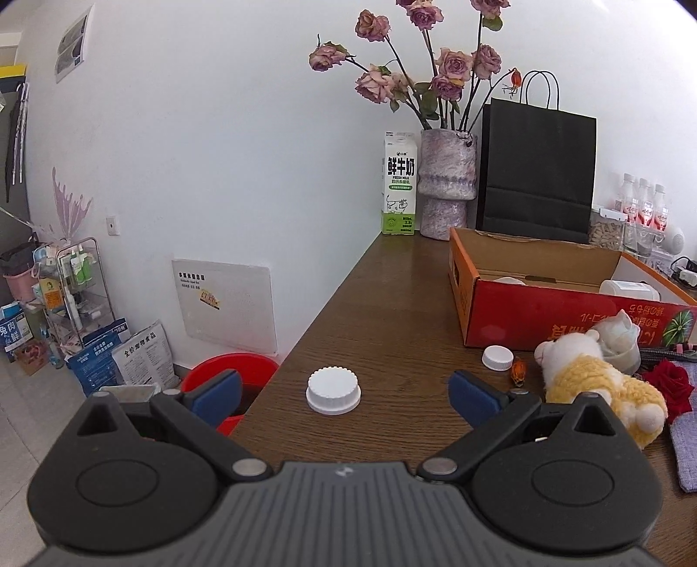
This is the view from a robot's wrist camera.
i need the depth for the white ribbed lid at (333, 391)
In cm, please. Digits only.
22.5
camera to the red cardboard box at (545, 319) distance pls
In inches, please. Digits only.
10.4
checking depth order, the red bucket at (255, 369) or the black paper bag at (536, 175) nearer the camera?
black paper bag
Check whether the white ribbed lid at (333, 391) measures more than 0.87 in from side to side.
yep
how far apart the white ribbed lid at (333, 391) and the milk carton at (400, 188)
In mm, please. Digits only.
551
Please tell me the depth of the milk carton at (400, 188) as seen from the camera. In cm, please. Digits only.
67.3
